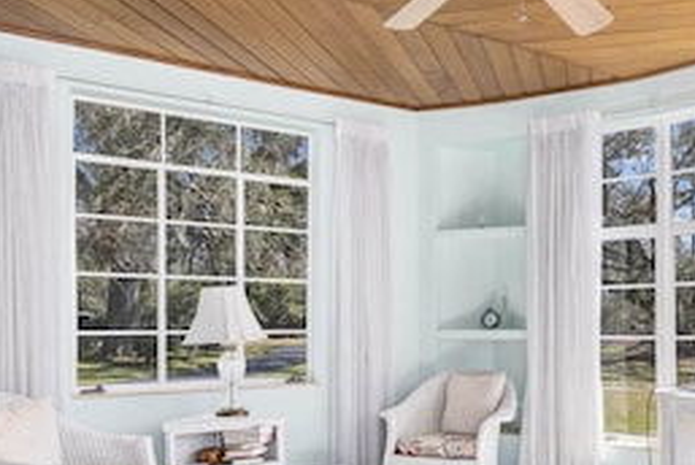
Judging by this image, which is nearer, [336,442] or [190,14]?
[190,14]

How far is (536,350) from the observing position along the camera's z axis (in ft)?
13.7

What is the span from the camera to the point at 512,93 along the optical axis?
458 cm

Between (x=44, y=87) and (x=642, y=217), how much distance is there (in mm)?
3414

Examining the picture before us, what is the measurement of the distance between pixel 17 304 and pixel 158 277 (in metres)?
0.79

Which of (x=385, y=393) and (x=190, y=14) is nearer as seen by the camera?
(x=190, y=14)

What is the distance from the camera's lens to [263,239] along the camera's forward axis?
4.59 metres

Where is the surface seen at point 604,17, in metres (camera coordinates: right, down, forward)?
(0.94, -0.76, 2.45)

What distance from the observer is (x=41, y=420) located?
128 inches

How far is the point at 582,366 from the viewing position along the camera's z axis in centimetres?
398

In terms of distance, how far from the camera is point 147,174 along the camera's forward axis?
172 inches

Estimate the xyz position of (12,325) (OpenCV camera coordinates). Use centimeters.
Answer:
(-159, 50, 367)

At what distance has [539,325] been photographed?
4206 millimetres

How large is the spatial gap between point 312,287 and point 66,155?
156cm

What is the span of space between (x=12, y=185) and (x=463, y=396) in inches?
105

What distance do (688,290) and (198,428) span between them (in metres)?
2.90

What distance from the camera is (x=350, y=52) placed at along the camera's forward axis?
3.99 meters

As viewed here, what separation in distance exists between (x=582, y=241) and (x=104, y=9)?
2.83 meters

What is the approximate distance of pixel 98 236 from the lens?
4.19 metres

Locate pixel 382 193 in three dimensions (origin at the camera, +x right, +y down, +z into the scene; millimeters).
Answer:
(282, -233, 4669)
